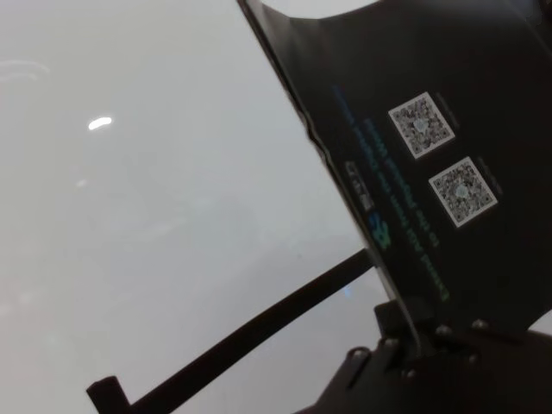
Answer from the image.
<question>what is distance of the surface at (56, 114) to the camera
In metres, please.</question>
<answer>0.369m</answer>
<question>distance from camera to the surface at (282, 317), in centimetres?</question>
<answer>33.8cm</answer>
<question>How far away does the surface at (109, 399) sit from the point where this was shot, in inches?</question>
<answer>10.9in</answer>
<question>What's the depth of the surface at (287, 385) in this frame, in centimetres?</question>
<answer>32.5cm</answer>
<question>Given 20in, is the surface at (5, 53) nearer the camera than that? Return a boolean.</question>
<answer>true</answer>
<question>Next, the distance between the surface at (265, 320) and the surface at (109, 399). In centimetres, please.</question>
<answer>10.2cm</answer>
